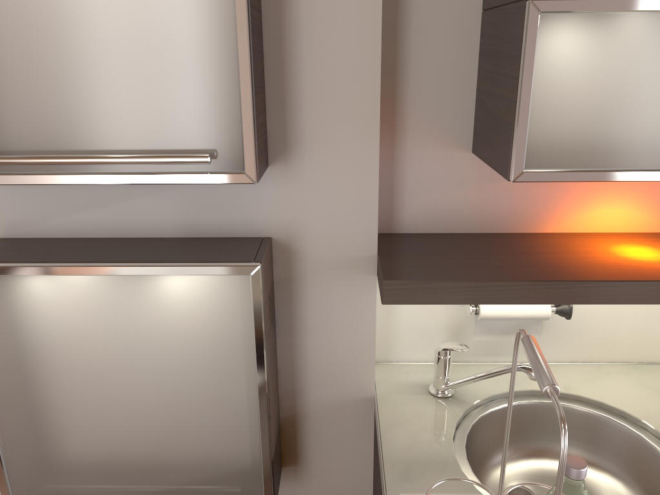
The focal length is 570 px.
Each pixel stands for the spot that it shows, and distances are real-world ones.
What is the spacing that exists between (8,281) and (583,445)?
4.21 ft

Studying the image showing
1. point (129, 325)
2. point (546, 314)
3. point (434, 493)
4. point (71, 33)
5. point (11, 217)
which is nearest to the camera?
point (71, 33)

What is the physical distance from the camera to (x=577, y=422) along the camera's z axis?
1323mm

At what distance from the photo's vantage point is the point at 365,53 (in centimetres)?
109

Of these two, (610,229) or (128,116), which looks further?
(610,229)

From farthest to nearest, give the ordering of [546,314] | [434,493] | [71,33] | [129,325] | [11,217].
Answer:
[546,314], [11,217], [129,325], [434,493], [71,33]

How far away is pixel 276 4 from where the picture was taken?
1.07 m

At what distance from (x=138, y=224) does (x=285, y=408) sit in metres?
0.54

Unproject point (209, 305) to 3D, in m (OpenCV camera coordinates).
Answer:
(-0.23, 0.11, 1.10)

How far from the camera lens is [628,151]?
0.99 meters

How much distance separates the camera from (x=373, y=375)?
1.32 meters

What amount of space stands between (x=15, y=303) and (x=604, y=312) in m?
1.33

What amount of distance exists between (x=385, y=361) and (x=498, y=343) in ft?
0.95

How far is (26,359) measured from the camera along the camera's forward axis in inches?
45.0

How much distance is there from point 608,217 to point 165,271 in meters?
1.01

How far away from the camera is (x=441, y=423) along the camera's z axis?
124 centimetres

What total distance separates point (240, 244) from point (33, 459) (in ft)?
2.12

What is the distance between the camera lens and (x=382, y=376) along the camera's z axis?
1423mm

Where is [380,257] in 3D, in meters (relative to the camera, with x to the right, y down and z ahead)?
(0.11, 0.02, 1.21)

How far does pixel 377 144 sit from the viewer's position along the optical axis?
3.77ft

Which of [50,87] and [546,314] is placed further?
[546,314]

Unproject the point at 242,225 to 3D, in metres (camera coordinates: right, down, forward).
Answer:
(-0.18, -0.05, 1.21)

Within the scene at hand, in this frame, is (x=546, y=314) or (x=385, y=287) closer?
(x=385, y=287)
